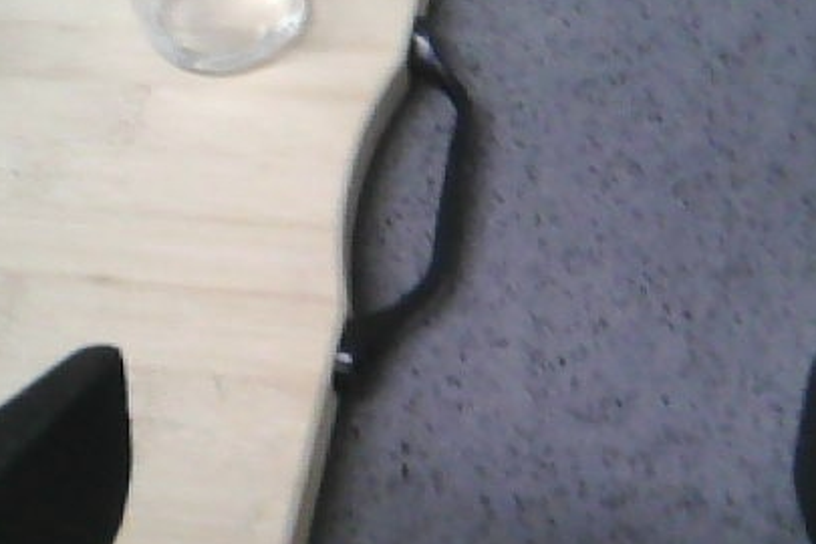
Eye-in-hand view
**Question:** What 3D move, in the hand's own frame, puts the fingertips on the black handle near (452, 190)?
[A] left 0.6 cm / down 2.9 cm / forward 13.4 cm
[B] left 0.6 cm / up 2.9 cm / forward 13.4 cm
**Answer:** A

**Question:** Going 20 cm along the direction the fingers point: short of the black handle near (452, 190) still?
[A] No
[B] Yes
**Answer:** A

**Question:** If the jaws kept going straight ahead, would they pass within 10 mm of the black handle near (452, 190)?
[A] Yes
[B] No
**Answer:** B

